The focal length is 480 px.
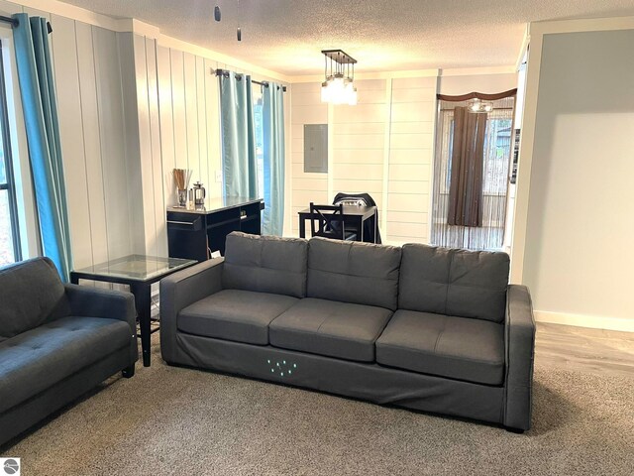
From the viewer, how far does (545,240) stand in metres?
4.02

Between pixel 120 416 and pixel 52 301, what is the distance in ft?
2.90

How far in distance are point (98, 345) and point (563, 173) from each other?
3.62 metres

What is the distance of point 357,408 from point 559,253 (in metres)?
2.37

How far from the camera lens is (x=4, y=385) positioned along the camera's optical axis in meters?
2.14

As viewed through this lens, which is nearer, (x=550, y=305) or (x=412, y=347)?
(x=412, y=347)

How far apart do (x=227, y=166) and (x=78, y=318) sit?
309cm

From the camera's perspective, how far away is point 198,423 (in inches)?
99.4

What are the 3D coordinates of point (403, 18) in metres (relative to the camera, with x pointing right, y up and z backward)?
(0.68, 1.73, -3.78)

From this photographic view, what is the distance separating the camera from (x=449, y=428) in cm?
250

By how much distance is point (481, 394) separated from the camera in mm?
2473

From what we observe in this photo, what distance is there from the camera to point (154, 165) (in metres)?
4.36

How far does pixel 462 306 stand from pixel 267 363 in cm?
125

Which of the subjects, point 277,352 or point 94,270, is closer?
point 277,352

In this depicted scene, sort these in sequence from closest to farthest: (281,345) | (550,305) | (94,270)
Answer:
(281,345) → (94,270) → (550,305)

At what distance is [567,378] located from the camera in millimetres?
3043

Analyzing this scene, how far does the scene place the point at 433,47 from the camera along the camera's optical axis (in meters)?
4.94

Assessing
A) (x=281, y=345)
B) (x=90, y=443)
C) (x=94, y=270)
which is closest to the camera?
(x=90, y=443)

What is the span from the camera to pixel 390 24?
3967 millimetres

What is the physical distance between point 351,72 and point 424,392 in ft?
16.6

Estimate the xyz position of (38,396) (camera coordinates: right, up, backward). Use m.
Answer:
(-1.37, -0.77, -2.35)

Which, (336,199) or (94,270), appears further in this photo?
(336,199)

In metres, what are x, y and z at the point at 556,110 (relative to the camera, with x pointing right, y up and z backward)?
(1.91, 1.02, -3.82)
